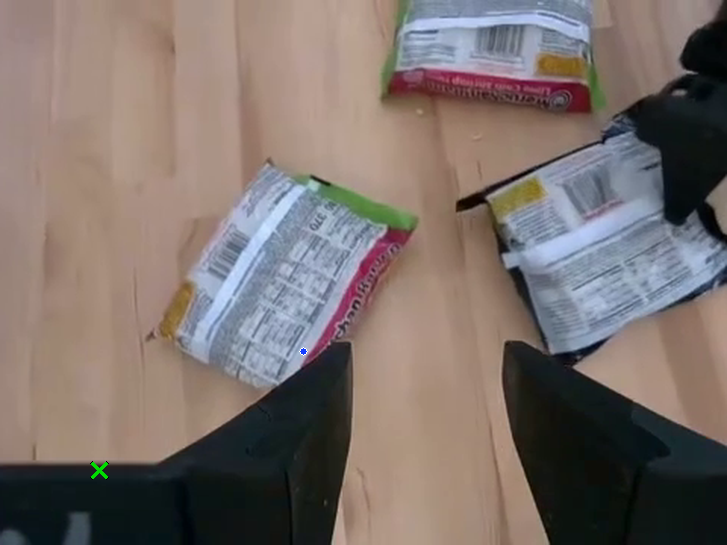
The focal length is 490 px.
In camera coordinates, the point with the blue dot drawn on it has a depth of 266mm.
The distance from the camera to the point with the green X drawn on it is 36mm.
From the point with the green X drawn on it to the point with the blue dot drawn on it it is 232mm.
